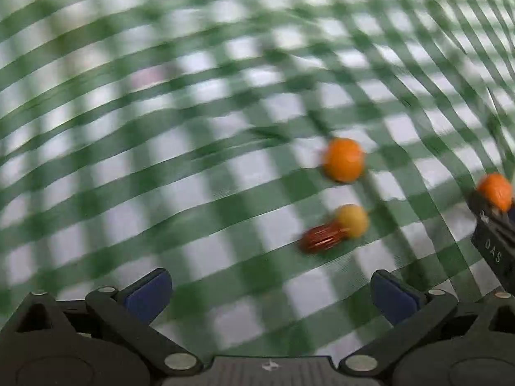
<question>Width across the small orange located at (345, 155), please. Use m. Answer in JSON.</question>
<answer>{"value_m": 0.035}</answer>
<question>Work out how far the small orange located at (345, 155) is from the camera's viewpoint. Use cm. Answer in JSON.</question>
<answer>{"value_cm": 25.7}</answer>
